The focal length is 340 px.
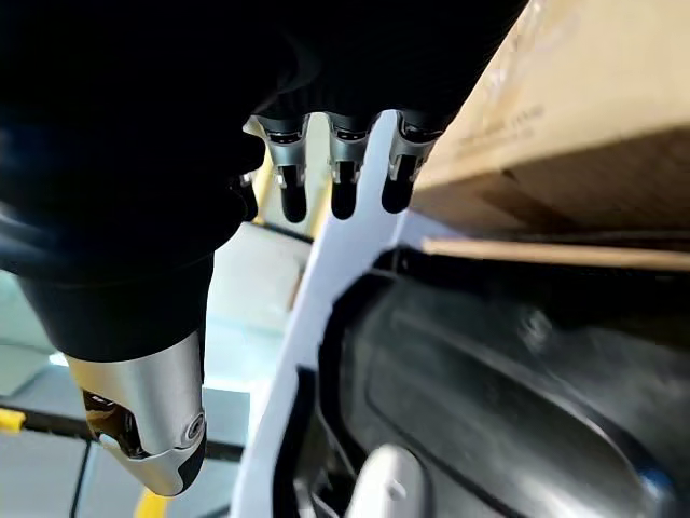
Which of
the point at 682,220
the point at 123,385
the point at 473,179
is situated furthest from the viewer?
the point at 473,179

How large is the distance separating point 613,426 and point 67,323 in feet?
0.67

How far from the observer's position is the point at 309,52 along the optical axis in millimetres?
60

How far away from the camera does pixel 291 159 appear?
0.15 m

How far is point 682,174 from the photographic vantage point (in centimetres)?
12.6

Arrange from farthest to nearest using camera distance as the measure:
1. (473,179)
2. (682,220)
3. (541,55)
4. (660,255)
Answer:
(473,179) → (541,55) → (682,220) → (660,255)

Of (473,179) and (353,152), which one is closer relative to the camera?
(353,152)

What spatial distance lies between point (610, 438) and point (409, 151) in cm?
15.3

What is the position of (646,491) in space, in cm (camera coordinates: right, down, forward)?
(12.9, 8.8, 13.5)

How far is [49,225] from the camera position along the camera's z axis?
49 mm

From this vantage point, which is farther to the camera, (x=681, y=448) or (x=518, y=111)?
(x=518, y=111)

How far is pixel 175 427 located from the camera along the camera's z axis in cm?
8.3

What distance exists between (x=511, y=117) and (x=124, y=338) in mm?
214

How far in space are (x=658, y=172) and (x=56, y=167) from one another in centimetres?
19.0

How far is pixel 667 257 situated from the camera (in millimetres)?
123

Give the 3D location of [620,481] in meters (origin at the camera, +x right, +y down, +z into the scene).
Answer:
(0.124, 0.087, 0.142)

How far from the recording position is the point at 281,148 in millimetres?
147

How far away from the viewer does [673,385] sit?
140 millimetres

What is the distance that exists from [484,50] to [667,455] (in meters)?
0.17

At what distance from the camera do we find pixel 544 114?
16.7cm

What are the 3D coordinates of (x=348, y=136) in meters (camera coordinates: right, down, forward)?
(0.008, -0.059, 0.143)

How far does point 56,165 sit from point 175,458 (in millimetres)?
74

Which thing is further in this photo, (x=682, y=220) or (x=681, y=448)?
(x=682, y=220)
